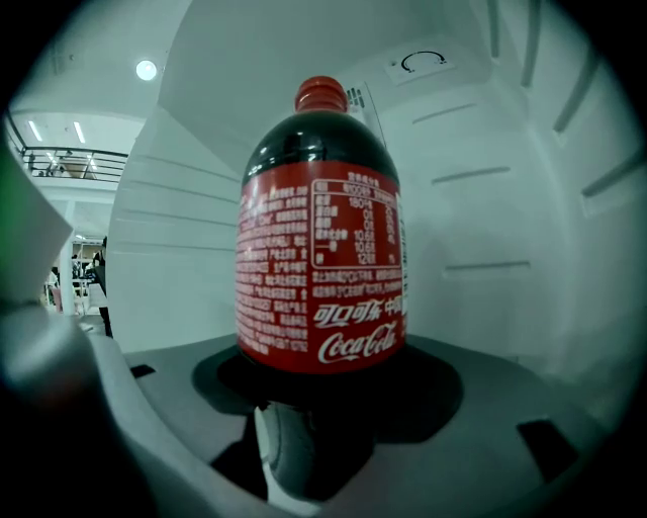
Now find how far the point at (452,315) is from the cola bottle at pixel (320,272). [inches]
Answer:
about 3.9 inches
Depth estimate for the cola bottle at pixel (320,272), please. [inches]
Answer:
about 2.7 inches
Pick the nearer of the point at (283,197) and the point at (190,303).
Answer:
the point at (283,197)
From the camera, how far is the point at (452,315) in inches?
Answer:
about 3.3 inches
